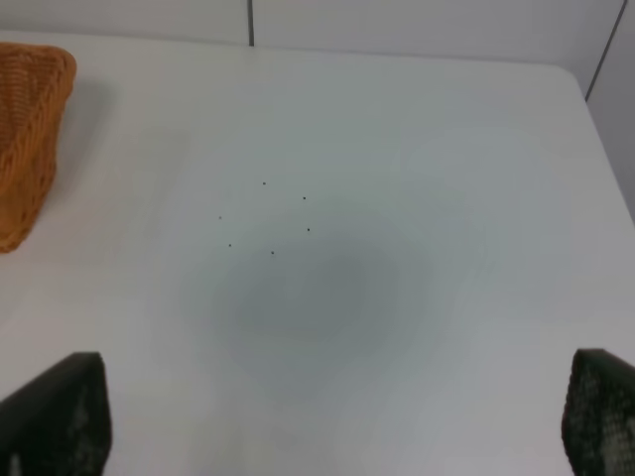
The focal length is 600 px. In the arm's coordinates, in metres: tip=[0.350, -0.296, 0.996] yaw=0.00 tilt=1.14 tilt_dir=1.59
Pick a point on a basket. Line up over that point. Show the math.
Basket: at (25, 139)
Spot straight below the gripper: below the picture
Error right in the picture ≈ -0.214 m
Error up in the picture ≈ 0.298 m
Picture right, in the arm's axes = (cos(yaw), sin(yaw)) = (cos(0.00), sin(0.00)) = (1.000, 0.000)
Picture up, in the arm's axes = (-sin(yaw), cos(yaw)) = (0.000, 1.000)
Move = error right × picture right + error up × picture up = -0.214 × (1.000, 0.000) + 0.298 × (0.000, 1.000) = (-0.214, 0.298) m
Target = tip + move = (0.350, -0.296) + (-0.214, 0.298) = (0.136, 0.002) m
Distance to move = √((-0.214)² + 0.298²) = 0.367 m
Lined up before the move (within 0.02 m)? 0.367 ≥ 0.02, so no
